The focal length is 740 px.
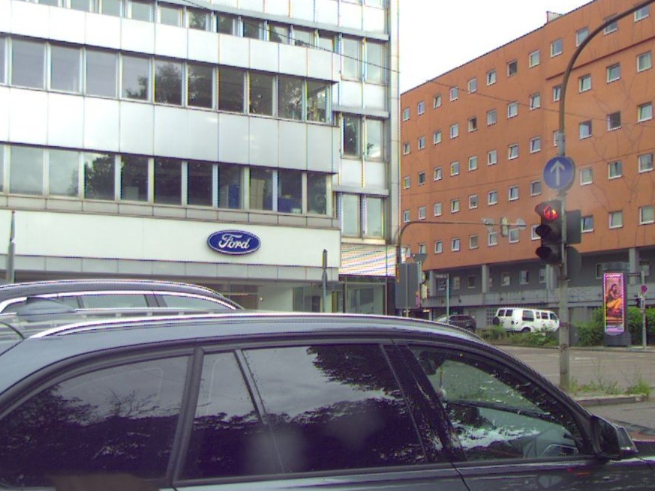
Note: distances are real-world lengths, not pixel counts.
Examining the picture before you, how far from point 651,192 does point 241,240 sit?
45.3 m

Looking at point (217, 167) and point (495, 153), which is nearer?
point (217, 167)

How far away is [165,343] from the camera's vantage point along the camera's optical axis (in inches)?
83.9

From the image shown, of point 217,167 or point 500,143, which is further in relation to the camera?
point 500,143

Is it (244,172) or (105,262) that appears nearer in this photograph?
(105,262)

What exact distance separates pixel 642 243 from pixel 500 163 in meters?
15.8

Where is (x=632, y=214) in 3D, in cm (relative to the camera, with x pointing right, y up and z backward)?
(2392, 228, -6383)

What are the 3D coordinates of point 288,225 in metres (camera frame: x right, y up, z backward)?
(-1.56, 0.72, -28.35)

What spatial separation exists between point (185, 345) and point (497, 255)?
77095 millimetres

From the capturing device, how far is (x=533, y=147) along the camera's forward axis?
73102 mm

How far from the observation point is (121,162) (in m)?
27.2

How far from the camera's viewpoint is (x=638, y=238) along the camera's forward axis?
63.3 meters

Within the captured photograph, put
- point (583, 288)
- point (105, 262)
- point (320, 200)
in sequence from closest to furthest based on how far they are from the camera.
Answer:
1. point (105, 262)
2. point (320, 200)
3. point (583, 288)

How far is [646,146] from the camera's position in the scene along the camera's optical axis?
63.2 metres

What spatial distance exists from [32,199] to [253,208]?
8.09 metres

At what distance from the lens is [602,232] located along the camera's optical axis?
217ft

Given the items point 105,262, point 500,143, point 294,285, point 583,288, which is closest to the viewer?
point 105,262

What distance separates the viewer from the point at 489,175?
77863 mm

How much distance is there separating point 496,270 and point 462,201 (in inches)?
309

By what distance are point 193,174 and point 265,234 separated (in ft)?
19.5

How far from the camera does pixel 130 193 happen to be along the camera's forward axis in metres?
27.9

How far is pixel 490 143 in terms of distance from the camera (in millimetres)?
78068

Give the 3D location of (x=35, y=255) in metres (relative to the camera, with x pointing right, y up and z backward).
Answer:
(-9.67, -0.27, -23.41)
